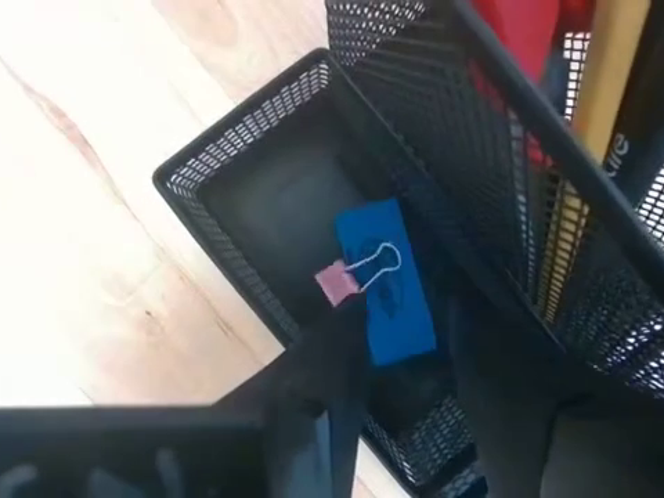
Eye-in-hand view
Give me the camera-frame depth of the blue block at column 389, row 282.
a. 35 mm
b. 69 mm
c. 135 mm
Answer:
c
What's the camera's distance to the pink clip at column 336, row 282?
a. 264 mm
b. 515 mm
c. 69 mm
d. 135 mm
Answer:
d
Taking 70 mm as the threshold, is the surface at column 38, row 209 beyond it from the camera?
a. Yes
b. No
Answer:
a
